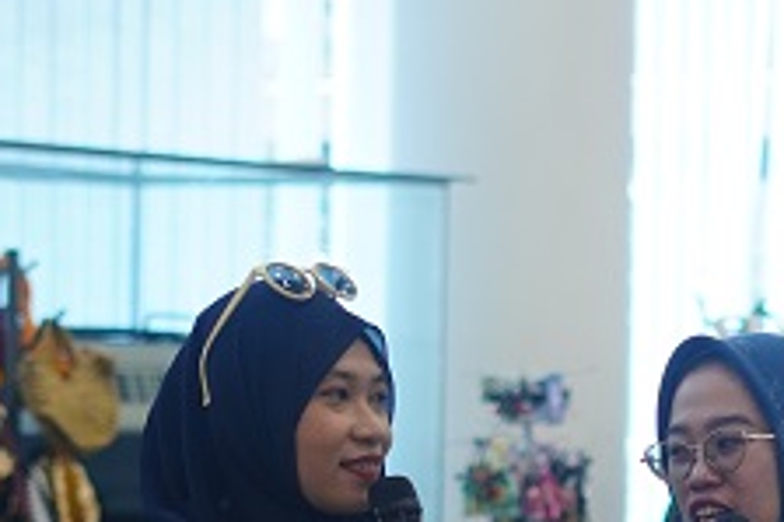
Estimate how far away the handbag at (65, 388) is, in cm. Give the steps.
Edge pixels: (71, 333), (71, 450)
Physical span ~ 22.8 cm
Span in pixels = 450 - 333 = 117 px
Focal length ~ 4370 px
Distance = focal length * physical span / span in pixels = 4370 * 22.8 / 117 = 851.6 cm
